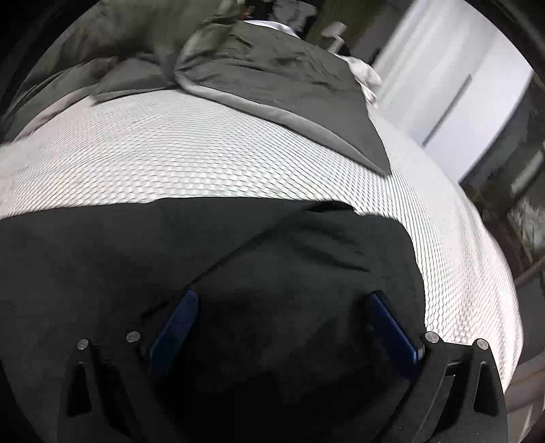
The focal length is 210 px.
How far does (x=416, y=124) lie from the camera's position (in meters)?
1.519

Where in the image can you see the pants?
(238, 259)

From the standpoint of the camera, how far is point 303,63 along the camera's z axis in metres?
0.504

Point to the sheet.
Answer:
(204, 153)

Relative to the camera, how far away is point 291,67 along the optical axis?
47.6 cm

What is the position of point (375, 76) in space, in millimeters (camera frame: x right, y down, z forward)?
(565, -917, 887)

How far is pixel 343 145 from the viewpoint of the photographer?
28.4cm

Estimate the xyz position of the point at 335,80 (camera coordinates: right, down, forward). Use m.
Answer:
(0.184, -0.500, 0.543)

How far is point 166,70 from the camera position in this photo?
11.13 inches

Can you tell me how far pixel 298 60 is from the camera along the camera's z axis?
49.8 centimetres

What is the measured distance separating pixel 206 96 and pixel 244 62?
0.193 meters

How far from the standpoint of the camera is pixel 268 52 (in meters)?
0.442

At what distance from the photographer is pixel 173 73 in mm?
289
